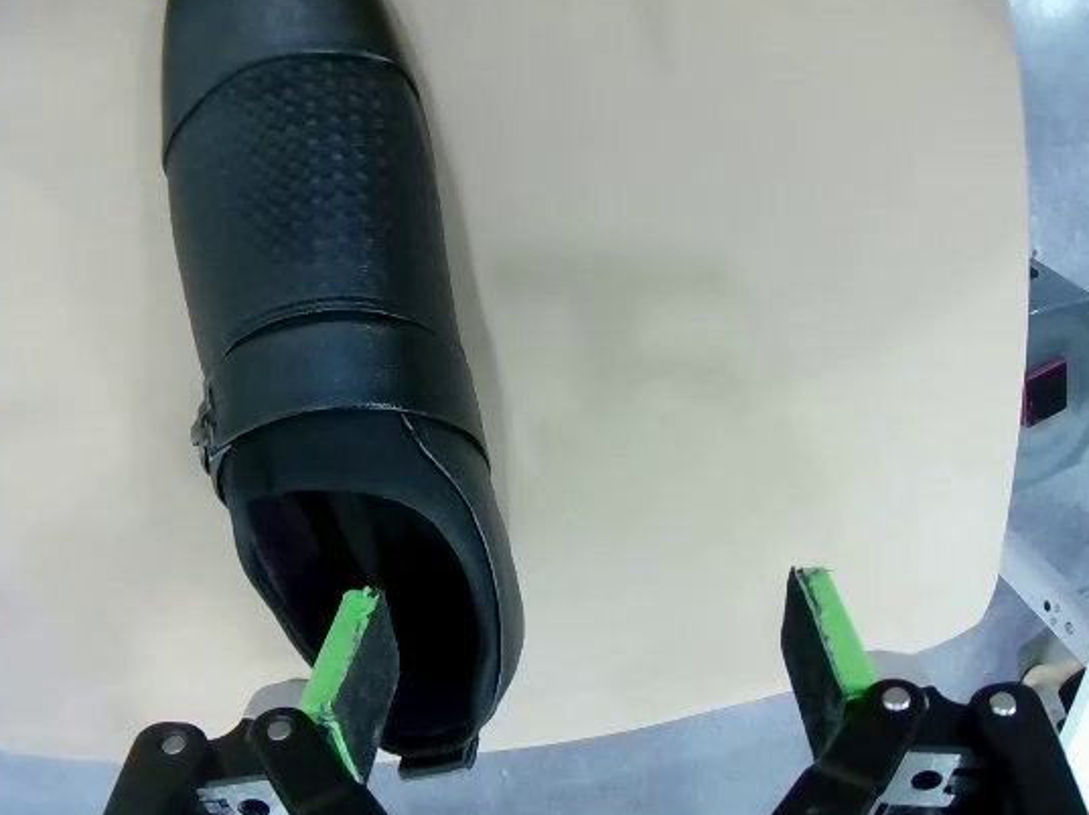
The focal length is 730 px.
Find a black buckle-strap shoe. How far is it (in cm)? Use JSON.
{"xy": [337, 428], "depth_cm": 15.9}
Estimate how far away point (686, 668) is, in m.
0.31
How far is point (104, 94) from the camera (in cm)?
22.0
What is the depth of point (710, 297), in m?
0.25
